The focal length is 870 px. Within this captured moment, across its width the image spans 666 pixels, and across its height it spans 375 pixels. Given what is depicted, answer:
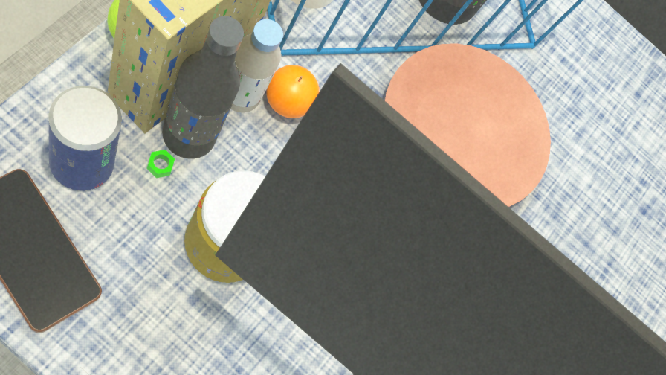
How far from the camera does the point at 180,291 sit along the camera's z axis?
35.68 inches

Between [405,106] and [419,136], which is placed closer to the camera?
[419,136]

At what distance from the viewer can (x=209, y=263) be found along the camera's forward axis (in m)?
0.870

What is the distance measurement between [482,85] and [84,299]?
1.791 feet

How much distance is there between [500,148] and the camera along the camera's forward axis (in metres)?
1.076

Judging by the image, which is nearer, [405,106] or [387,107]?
[387,107]

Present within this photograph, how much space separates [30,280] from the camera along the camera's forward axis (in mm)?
858

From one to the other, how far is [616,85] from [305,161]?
748mm

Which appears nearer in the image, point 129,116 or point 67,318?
point 67,318

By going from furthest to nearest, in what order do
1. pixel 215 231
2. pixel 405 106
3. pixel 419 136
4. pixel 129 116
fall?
1. pixel 405 106
2. pixel 129 116
3. pixel 215 231
4. pixel 419 136

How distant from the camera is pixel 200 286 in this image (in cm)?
91.4

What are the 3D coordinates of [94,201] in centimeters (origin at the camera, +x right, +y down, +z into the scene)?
(-25.0, 1.4, 91.1)

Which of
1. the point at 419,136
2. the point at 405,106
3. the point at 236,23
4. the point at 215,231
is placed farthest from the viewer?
the point at 405,106

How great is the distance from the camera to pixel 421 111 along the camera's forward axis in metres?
1.061

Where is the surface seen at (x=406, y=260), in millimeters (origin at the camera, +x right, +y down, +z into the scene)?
(47, 47, 559)

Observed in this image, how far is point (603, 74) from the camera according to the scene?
1.169 metres

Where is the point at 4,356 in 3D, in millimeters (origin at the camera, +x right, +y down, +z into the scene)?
(-592, 304, 1574)

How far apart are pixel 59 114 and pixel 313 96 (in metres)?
0.288

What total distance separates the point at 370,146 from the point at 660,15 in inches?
35.94

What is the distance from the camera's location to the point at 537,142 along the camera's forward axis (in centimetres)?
107.7

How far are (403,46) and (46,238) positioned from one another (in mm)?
483

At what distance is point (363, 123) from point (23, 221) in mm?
522

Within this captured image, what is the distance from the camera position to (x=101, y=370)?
2.813ft
